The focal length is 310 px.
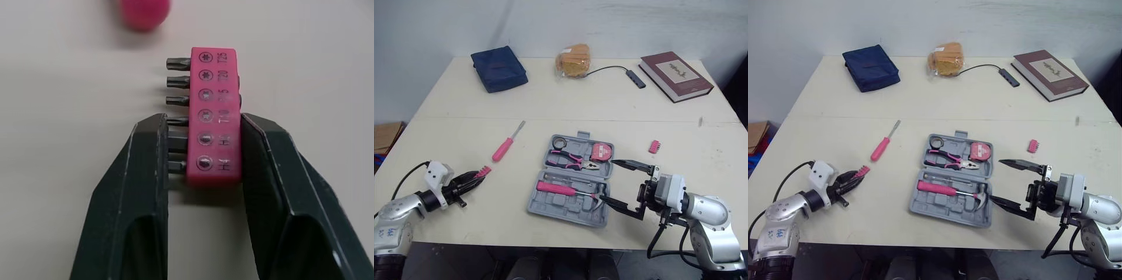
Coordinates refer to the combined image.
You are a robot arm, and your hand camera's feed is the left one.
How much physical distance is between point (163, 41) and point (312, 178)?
0.083 metres

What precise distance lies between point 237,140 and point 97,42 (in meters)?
0.072

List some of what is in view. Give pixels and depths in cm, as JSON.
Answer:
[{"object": "pink plastic bit holder", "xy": [212, 79], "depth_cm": 9.8}]

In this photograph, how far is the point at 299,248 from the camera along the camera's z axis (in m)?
0.061

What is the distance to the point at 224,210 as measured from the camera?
91 mm

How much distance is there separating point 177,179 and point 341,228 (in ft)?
0.168

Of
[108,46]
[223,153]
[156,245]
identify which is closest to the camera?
[156,245]

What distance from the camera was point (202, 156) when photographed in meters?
0.087

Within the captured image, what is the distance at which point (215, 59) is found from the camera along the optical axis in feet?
0.333

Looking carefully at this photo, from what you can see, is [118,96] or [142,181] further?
[118,96]

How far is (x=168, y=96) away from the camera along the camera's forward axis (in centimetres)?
10.5

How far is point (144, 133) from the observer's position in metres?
0.075

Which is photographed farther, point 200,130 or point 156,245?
point 200,130

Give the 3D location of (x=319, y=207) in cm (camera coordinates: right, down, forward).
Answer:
(2.6, 1.3, 5.9)

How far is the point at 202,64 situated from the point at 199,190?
0.136 ft

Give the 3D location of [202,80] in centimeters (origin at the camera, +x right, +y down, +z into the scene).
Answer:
(0.5, -1.9, 9.7)

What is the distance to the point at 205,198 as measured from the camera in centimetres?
9.2

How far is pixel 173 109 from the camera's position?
106mm
